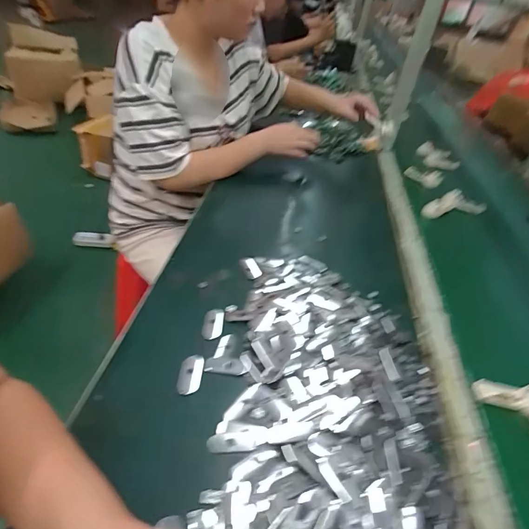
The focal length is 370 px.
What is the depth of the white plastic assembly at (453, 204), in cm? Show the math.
Edge pixels: (420, 212), (486, 205)
Physical size ~ 15.6 cm
Size in pixels = sqrt((486 - 420)**2 + (212 - 205)**2) = 66 px
Distance from the camera = focal length * physical size / size in pixels = 370 * 15.6 / 66 = 87.5 cm
